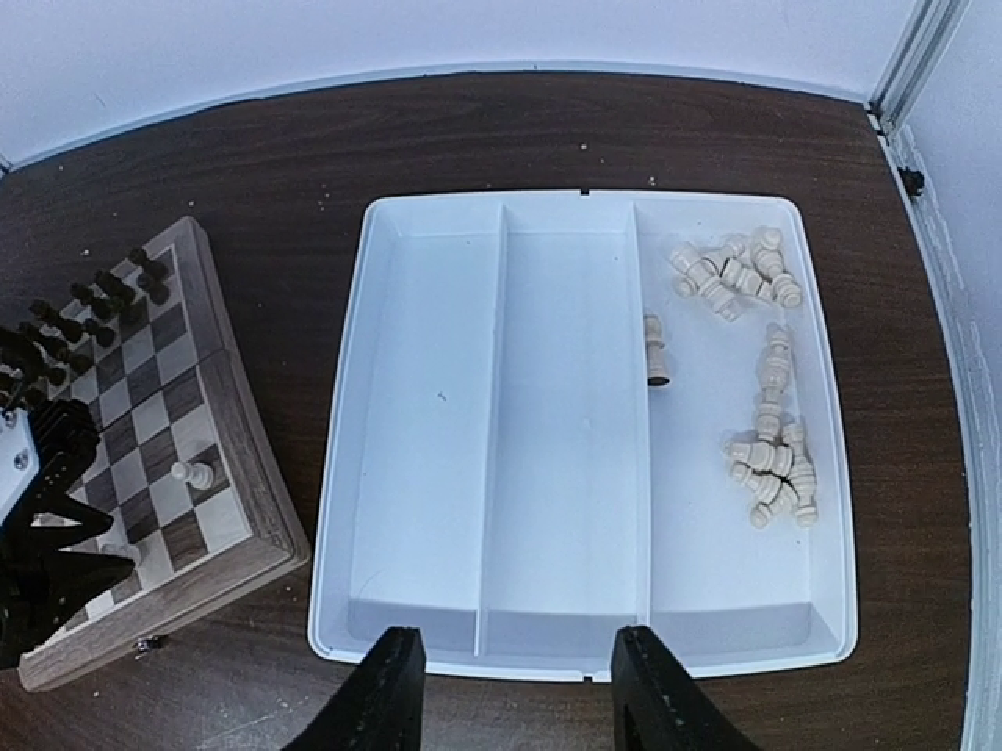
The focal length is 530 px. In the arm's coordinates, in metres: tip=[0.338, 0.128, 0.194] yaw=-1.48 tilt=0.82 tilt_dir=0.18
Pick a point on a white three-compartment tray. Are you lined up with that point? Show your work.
White three-compartment tray: pixel (526, 501)
Where the gripper would land if lowered vertically: (551, 612)
Gap right in the picture ≈ -0.012 m
Gap up in the picture ≈ 0.060 m
Picture right, in the arm's axes = (cos(yaw), sin(yaw)) = (cos(-1.48), sin(-1.48)) = (0.091, -0.996)
Picture up, in the arm's axes = (-sin(yaw), cos(yaw)) = (0.996, 0.091)
Move = gap right × picture right + gap up × picture up = -0.012 × (0.091, -0.996) + 0.060 × (0.996, 0.091) = (0.059, 0.017) m
Target = tip + move = (0.338, 0.128) + (0.059, 0.017) = (0.397, 0.145) m
Length of the move = √(0.059² + 0.017²) = 0.061 m
Lined up (within 0.02 m)? 0.061 ≥ 0.02, so no
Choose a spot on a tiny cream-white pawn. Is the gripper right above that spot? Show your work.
Tiny cream-white pawn: pixel (199, 476)
Where the gripper would land if lowered vertically: (551, 612)
Gap right in the picture ≈ -0.200 m
Gap up in the picture ≈ 0.067 m
Picture right, in the arm's axes = (cos(yaw), sin(yaw)) = (cos(-1.48), sin(-1.48)) = (0.091, -0.996)
Picture up, in the arm's axes = (-sin(yaw), cos(yaw)) = (0.996, 0.091)
Move = gap right × picture right + gap up × picture up = -0.200 × (0.091, -0.996) + 0.067 × (0.996, 0.091) = (0.049, 0.205) m
Target = tip + move = (0.338, 0.128) + (0.049, 0.205) = (0.387, 0.333) m
Length of the move = √(0.049² + 0.205²) = 0.211 m
Lined up (within 0.02 m)? 0.211 ≥ 0.02, so no
